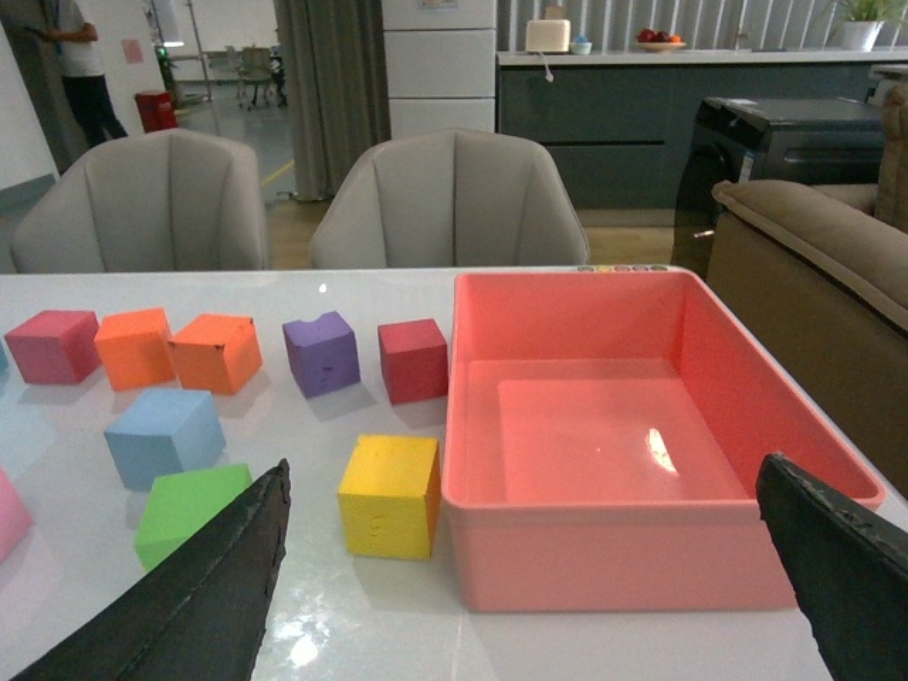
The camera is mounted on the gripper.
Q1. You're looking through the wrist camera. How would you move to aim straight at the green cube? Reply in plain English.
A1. To line the gripper up with the green cube, it should move 0.185 m to the left and 0.201 m down.

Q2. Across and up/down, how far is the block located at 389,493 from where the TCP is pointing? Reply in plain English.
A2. Depth aside, aligning with the block located at 389,493 needs a move of 0.052 m to the left and 0.202 m down.

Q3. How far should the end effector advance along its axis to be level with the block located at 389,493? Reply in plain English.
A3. The axial distance from the jaws to the block located at 389,493 is 0.201 m.

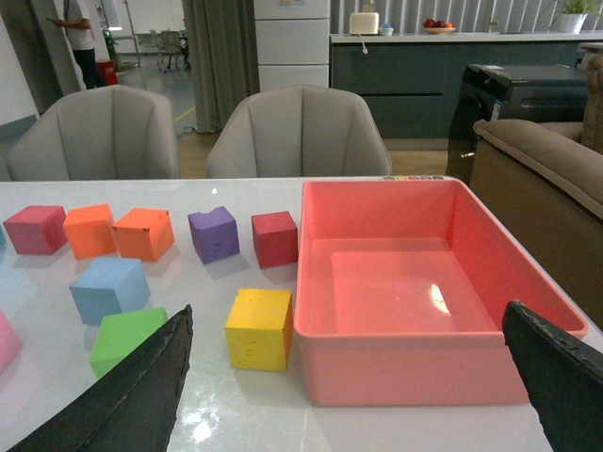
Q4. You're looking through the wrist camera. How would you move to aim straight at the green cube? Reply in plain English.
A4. To line the gripper up with the green cube, it should move 0.185 m to the left and 0.200 m down.

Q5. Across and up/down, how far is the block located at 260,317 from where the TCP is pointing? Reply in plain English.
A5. Depth aside, aligning with the block located at 260,317 needs a move of 0.051 m to the left and 0.202 m down.

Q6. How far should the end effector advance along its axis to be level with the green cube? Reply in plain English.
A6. The axial distance from the jaws to the green cube is 0.191 m.

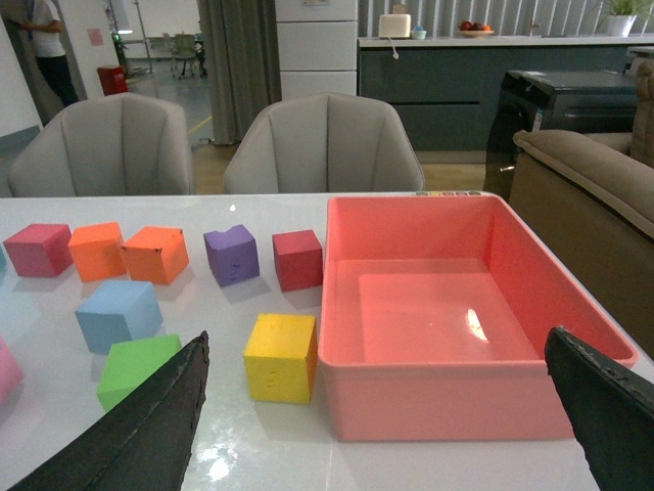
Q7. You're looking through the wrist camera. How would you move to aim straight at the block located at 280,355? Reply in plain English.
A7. To line the gripper up with the block located at 280,355, it should move 0.052 m to the left and 0.202 m down.

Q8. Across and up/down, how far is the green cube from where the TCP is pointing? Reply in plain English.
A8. Depth aside, aligning with the green cube needs a move of 0.184 m to the left and 0.200 m down.

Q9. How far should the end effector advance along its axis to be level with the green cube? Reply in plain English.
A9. The axial distance from the jaws to the green cube is 0.190 m.

